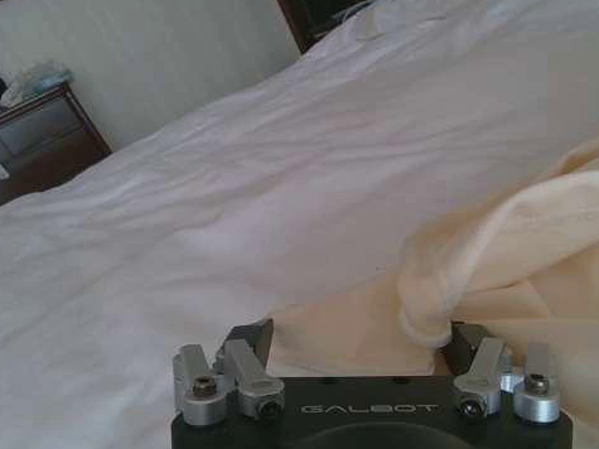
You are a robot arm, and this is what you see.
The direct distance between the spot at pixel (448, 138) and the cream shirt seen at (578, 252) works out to twenty-five centimetres.
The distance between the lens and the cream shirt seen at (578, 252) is twenty-two centimetres.
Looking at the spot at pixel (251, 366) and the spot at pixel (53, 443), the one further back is the spot at pixel (53, 443).
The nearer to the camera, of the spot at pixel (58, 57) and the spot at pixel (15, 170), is the spot at pixel (15, 170).
